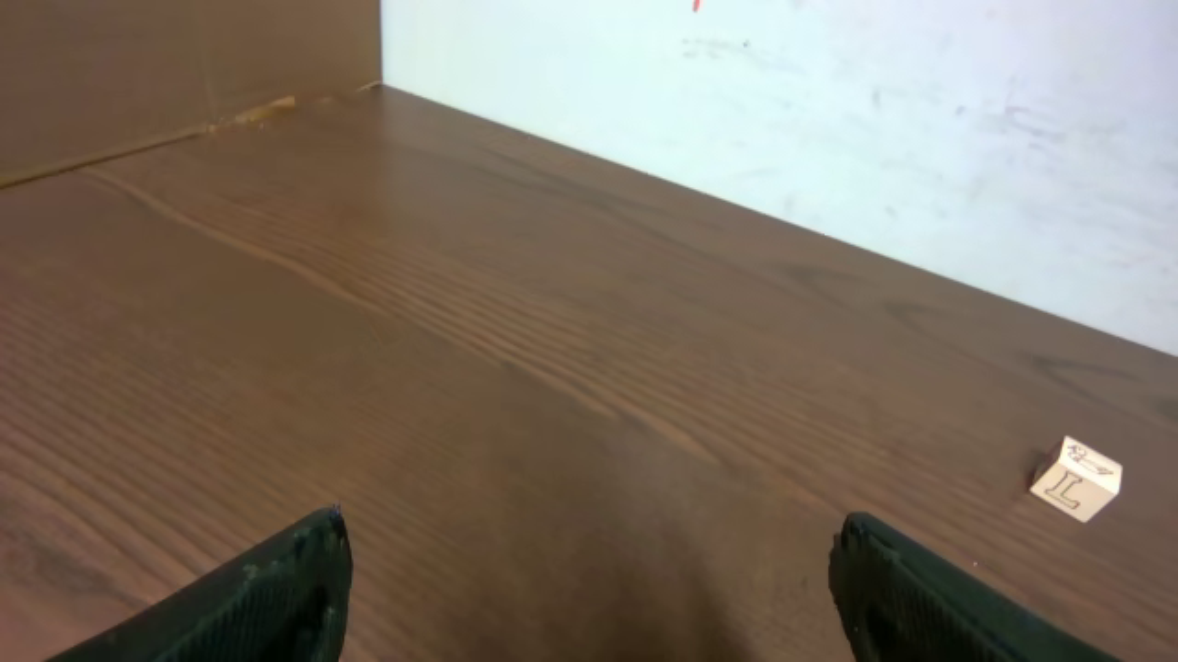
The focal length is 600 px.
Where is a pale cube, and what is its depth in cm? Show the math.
Pixel: (1079, 480)
Edges: (1060, 510), (1096, 451)
Apparent size = sqrt((1096 - 1060)^2 + (510 - 451)^2) = 69 px
Physical size: about 3.9 cm
Distance from the camera = focal length * physical size / apparent size = 600 * 3.9 / 69 = 33.9 cm
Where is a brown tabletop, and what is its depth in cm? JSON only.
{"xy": [461, 368], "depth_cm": 34.8}
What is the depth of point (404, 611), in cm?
23.3
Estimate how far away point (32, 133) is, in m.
0.422
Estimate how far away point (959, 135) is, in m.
0.496
